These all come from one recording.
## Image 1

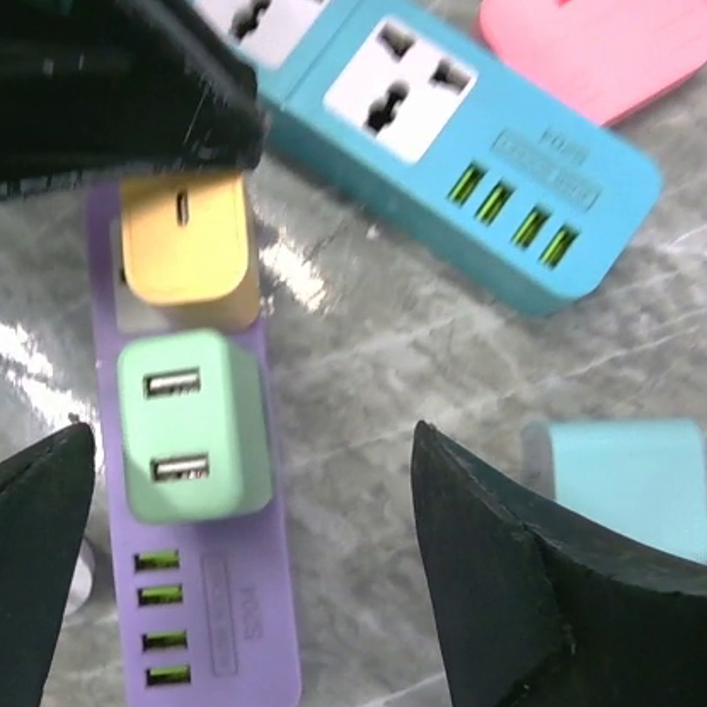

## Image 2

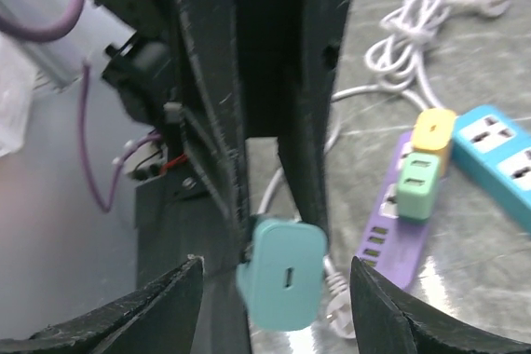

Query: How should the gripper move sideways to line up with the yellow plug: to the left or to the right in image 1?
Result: Left.
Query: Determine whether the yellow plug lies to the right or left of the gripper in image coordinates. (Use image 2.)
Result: Right.
